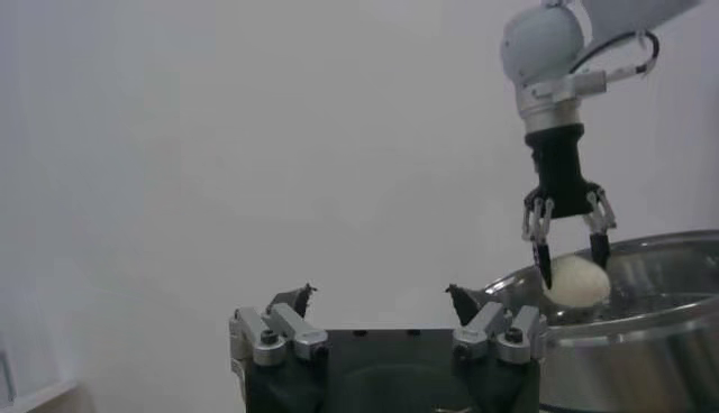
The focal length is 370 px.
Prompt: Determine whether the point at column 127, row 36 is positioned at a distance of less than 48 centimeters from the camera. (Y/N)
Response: N

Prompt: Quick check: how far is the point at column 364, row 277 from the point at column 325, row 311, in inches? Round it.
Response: 4 inches

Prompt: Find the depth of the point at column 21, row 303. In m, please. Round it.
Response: 0.66 meters

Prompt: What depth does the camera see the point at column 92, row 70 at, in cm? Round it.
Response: 67 centimeters

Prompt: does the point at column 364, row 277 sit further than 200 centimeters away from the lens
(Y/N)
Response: N

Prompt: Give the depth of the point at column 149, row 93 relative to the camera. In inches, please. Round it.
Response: 27 inches

